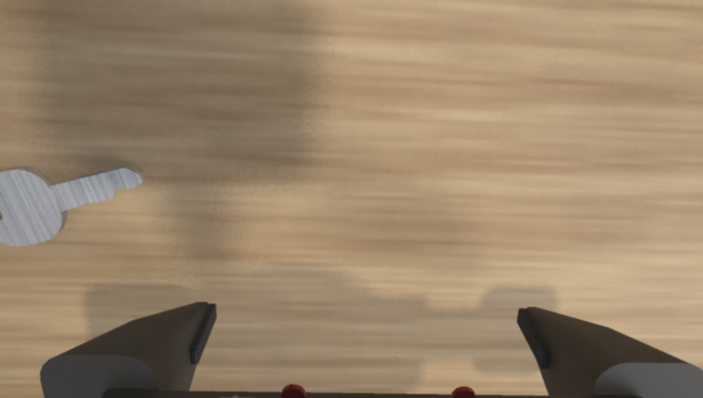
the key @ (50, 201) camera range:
146 mm
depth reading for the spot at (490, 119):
149 mm
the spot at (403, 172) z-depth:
153 mm
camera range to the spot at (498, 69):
144 mm
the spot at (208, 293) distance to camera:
163 mm
